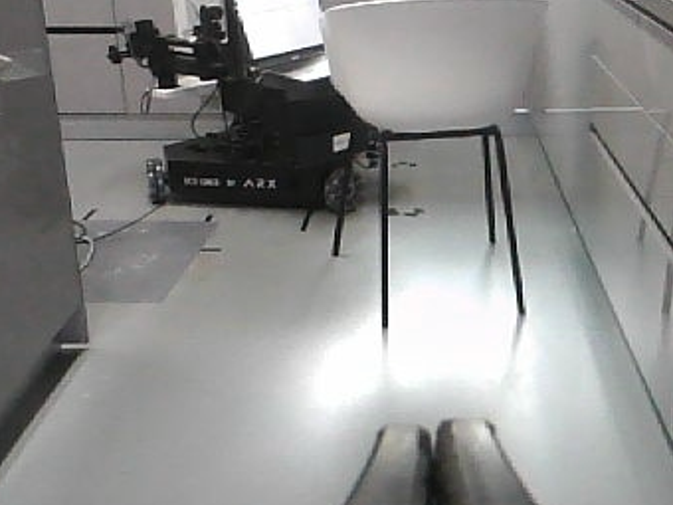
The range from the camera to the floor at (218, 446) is 1.9 m.
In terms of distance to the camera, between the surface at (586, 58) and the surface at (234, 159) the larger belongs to the surface at (234, 159).
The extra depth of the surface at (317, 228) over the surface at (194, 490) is 1.3 m.
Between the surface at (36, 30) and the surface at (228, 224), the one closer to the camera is the surface at (36, 30).
